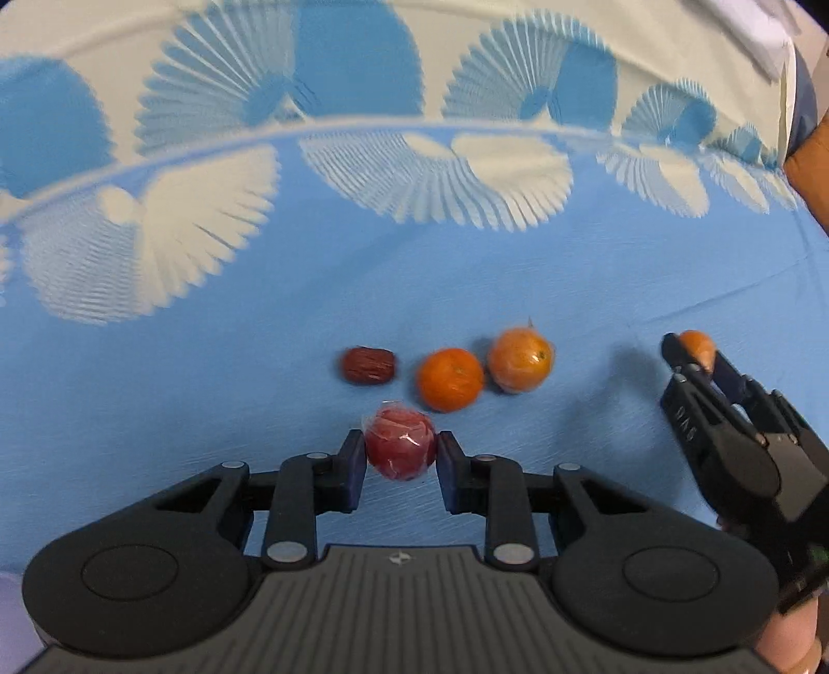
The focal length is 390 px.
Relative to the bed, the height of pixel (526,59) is 0.084 m.
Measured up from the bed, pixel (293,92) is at 0.056 m.
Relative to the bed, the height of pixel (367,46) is 0.092 m.
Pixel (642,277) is 0.000 m above the bed.
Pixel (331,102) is 0.040 m above the bed.
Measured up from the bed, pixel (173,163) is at 0.023 m.
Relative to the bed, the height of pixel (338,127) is 0.015 m.
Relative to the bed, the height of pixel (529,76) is 0.064 m.
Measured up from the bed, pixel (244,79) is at 0.079 m.
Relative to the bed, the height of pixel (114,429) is 0.000 m.
